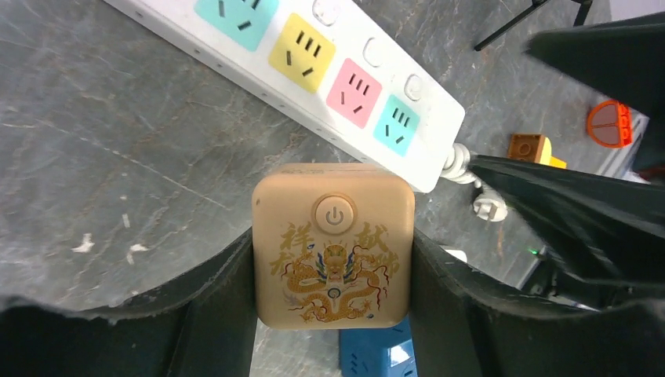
* **the spot at (528,31) observed depth (centimeters):** 35.6
* **Euclidean distance the spot at (539,264) to the spot at (585,252) (centimeters):** 33.4
* **the spot at (539,264) distance from viewpoint (centimeters):** 44.4
